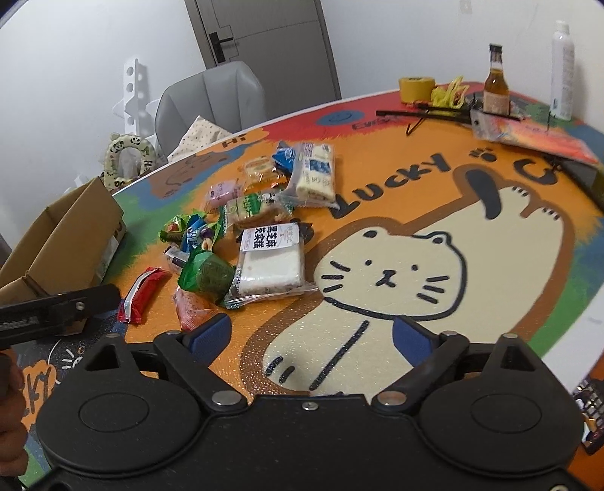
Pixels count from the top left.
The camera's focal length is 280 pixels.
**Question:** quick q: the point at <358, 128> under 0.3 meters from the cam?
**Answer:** No

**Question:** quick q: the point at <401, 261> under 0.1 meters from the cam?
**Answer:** No

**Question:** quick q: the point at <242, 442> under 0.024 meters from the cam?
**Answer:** No

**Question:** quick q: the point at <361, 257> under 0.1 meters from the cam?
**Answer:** No

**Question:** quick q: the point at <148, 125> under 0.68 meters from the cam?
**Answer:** No

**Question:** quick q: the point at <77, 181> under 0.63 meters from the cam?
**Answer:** No

